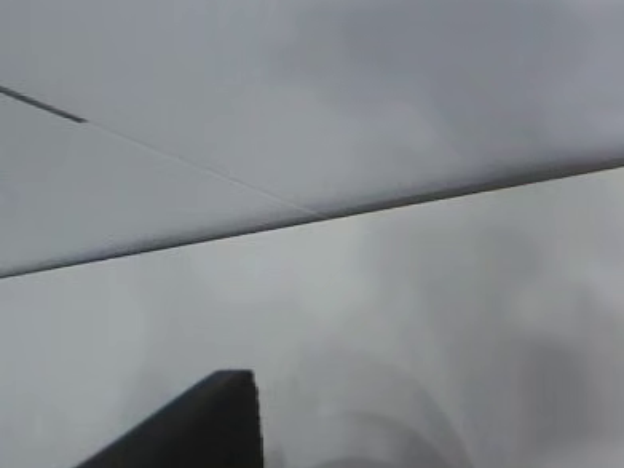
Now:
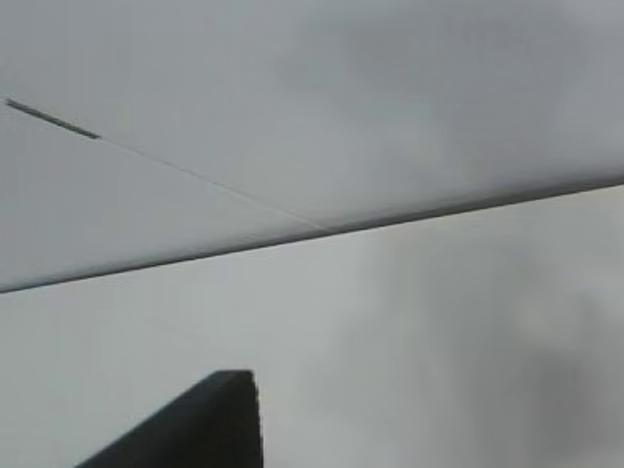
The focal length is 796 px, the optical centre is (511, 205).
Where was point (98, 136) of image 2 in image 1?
[84, 120]
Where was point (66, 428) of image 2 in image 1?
[62, 414]
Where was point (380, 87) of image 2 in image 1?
[374, 71]
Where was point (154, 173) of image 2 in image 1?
[146, 158]
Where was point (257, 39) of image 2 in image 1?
[249, 23]
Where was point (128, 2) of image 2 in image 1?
out of view
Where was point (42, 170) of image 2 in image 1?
[33, 156]
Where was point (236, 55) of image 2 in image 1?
[228, 39]
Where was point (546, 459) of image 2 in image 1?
[542, 442]
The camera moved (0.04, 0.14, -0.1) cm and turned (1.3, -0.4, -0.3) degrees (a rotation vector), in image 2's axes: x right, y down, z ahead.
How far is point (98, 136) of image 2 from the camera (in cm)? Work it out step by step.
Same point in image 1: (84, 120)
Lens distortion: small
Corrected for the turn = (84, 120) rotated by (-1.3, 0.4, 0.3) degrees = (92, 136)
Shift in x = 92 - 98 = -6 px, too small to triangulate
Depth ~ 40.6 cm
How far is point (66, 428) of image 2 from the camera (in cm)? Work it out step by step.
Same point in image 1: (62, 414)
Lens distortion: small
Corrected for the turn = (62, 414) rotated by (-1.3, 0.4, 0.3) degrees = (65, 430)
Shift in y = 430 - 428 = 2 px, too small to triangulate
Depth ~ 46.3 cm
